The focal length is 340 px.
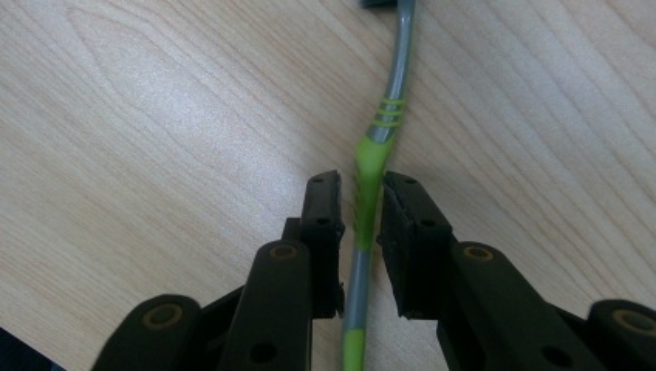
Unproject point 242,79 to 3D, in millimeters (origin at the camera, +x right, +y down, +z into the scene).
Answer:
(-29, -35, 112)

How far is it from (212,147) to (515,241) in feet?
0.38

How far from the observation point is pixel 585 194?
0.386 feet

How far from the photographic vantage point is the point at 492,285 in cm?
6.2

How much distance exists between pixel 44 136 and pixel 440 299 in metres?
0.14

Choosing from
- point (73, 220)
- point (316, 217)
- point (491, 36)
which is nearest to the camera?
point (316, 217)

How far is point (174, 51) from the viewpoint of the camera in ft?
0.36

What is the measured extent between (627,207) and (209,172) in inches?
5.87

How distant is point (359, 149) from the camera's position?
103mm

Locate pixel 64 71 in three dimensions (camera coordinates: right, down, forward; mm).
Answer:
(-90, -39, 113)

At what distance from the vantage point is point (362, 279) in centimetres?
11.1

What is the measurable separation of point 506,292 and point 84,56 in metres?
0.14

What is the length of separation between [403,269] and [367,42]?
0.07m

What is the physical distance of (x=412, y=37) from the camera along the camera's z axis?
0.11 metres

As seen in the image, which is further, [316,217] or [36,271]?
[36,271]

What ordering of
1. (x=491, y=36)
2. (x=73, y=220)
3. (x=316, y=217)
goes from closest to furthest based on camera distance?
(x=316, y=217) < (x=491, y=36) < (x=73, y=220)

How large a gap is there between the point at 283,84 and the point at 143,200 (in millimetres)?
68

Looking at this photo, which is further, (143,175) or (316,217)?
(143,175)

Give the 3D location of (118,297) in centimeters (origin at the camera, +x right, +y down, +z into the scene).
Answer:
(-8.4, 4.5, 13.5)

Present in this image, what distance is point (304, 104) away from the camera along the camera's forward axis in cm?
11.4

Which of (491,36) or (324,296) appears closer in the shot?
(324,296)

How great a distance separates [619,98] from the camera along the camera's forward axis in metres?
0.11

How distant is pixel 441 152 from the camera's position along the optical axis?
0.12m
